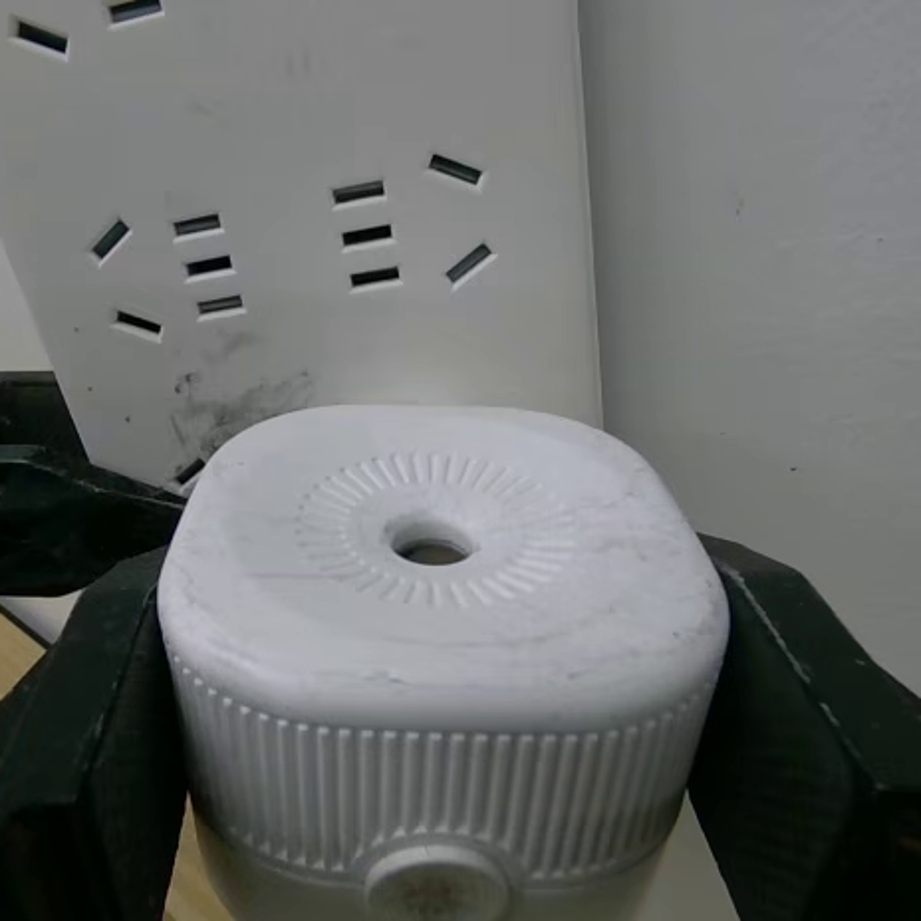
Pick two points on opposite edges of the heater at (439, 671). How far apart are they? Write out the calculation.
Physical span ≈ 4.9 cm
Endpoints: (171, 671), (717, 671)
Span in the image = 717 - 171 = 546 px
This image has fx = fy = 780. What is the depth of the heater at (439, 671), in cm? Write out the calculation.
Distance = focal length · physical span / span in the image = 780 · 4.9 / 546 = 7.0 cm
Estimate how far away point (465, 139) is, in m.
0.10
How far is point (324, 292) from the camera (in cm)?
10.9
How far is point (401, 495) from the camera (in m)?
0.09
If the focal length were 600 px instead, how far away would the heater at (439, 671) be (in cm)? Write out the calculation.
Distance = focal length · physical span / span in the image = 600 · 4.9 / 546 = 5.4 cm
